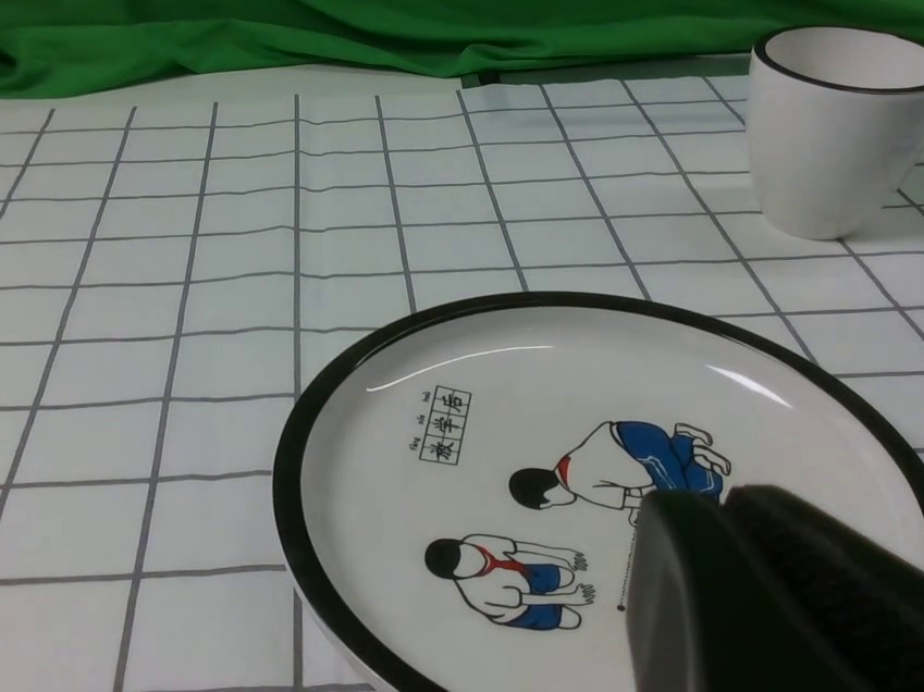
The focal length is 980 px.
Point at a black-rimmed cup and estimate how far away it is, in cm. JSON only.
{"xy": [832, 147], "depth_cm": 39.9}
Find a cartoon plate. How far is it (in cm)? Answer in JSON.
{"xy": [376, 518], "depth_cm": 29.9}
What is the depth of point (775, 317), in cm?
39.0
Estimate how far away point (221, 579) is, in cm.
28.9
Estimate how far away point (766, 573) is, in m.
0.096
